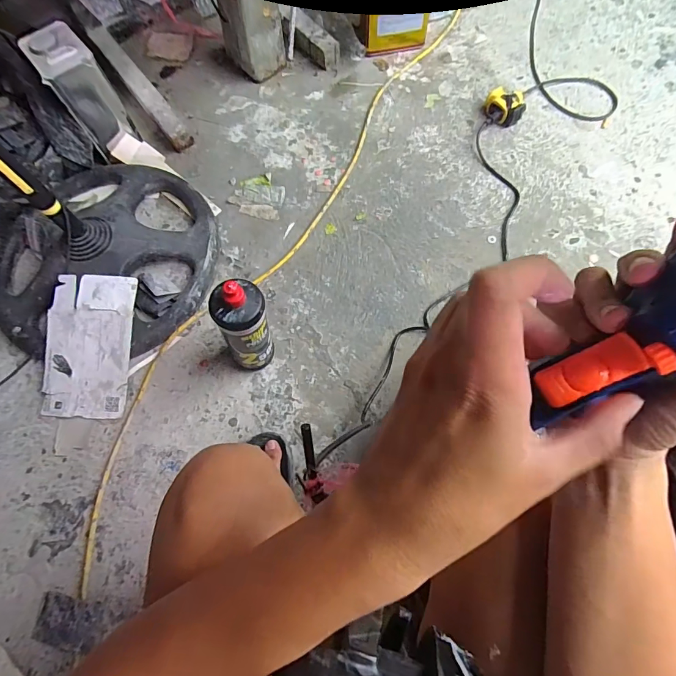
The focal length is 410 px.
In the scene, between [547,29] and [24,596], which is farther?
[547,29]

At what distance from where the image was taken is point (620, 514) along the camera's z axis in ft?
0.723

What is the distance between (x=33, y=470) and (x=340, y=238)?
75.8cm

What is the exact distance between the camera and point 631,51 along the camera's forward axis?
107.1 centimetres

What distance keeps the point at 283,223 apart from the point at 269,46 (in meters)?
0.485

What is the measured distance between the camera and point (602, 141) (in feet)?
3.190

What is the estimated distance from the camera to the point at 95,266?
82.5 centimetres

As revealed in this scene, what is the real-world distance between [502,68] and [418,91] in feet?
0.758

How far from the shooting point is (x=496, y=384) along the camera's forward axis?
0.482 ft

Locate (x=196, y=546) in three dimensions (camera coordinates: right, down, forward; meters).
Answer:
(-0.092, 0.135, 0.263)

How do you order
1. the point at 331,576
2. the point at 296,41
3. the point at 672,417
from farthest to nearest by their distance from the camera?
the point at 296,41 → the point at 672,417 → the point at 331,576

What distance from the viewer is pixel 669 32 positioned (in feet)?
3.545

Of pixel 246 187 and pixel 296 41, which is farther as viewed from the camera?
pixel 296 41

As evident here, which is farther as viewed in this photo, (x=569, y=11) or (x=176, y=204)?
(x=569, y=11)

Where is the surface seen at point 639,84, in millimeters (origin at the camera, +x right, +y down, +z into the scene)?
(762, -642, 1027)

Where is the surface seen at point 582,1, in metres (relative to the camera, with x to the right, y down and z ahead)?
(0.686, -0.946, 1.143)

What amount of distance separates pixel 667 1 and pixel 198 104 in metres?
1.314

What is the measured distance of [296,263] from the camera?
897mm

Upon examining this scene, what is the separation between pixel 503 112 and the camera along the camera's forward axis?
984 mm

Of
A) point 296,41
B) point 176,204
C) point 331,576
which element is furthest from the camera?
point 296,41

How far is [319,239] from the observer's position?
90.7 centimetres

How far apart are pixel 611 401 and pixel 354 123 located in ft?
3.353

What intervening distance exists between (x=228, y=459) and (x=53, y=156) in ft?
3.142
